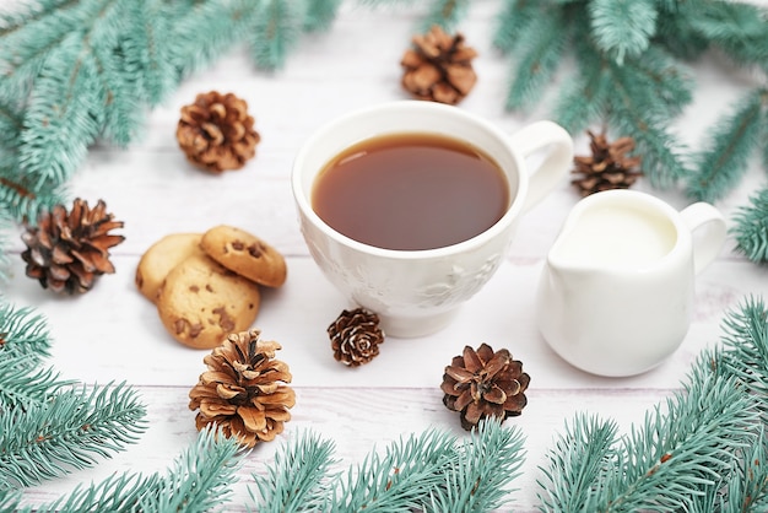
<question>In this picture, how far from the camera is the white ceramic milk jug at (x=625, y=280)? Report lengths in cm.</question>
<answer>~55.1 cm</answer>
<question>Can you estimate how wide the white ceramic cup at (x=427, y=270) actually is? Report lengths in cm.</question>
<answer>~8.9 cm</answer>
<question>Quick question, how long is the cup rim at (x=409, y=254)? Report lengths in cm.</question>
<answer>~9.6 cm</answer>
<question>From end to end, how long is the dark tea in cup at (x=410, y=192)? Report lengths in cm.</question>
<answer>~8.5 cm</answer>
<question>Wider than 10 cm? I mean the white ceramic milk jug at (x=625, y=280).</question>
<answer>No</answer>
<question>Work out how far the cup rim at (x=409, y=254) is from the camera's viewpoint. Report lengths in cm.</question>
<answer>~53.8 cm</answer>
